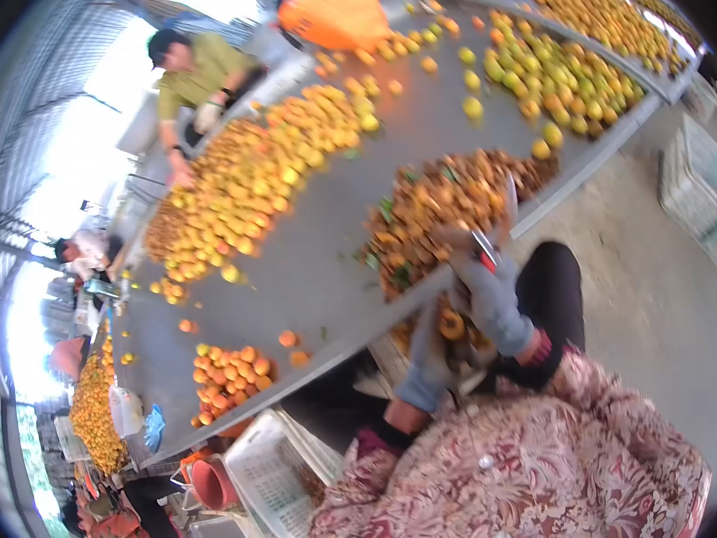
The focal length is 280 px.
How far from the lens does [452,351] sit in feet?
1.04

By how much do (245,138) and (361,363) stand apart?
31.85 inches

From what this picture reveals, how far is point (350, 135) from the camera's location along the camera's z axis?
0.60 m

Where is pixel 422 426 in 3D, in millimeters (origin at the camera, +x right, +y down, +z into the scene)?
(77, 188, 286)

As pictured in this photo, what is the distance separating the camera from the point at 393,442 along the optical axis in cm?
28.2

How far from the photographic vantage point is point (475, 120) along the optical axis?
19.70 inches

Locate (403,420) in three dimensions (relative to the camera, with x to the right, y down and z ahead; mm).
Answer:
(55, 183, 296)

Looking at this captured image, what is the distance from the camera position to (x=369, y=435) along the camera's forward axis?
0.30m

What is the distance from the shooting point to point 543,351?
235 mm

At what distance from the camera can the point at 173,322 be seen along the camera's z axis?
826 millimetres

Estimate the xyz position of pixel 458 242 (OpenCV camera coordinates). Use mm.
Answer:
(96, -26, 253)

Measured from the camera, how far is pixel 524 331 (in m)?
0.24

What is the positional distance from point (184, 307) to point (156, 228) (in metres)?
0.43

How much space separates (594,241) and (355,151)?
75.5 centimetres

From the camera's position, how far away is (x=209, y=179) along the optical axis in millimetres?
840

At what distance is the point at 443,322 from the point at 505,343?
9.3cm
